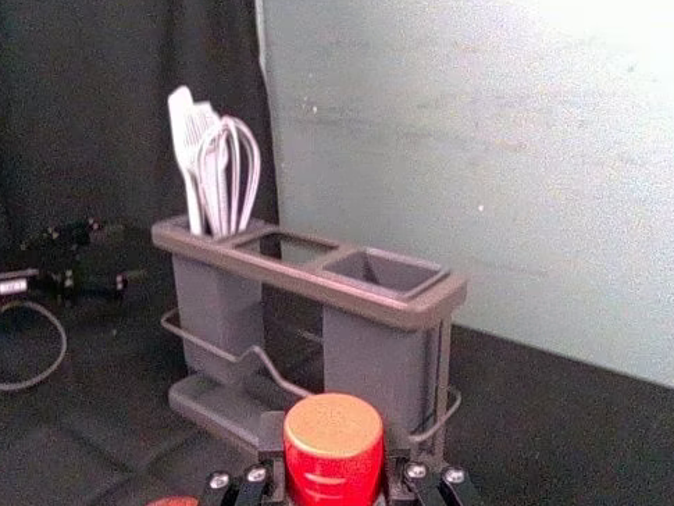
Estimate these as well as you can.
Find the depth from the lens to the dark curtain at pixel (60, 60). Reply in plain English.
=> From the viewpoint of this photo, the dark curtain at pixel (60, 60) is 82.4 cm away.
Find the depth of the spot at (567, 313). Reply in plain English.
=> From the viewpoint of this photo, the spot at (567, 313) is 84.1 cm away.
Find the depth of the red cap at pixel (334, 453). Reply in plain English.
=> From the viewpoint of this photo, the red cap at pixel (334, 453) is 13.5 cm away.
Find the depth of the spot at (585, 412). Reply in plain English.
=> From the viewpoint of this photo, the spot at (585, 412) is 46.5 cm away.
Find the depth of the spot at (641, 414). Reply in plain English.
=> From the viewpoint of this photo, the spot at (641, 414) is 46.1 cm away.
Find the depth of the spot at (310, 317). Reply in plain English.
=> From the viewpoint of this photo, the spot at (310, 317) is 62.6 cm away.
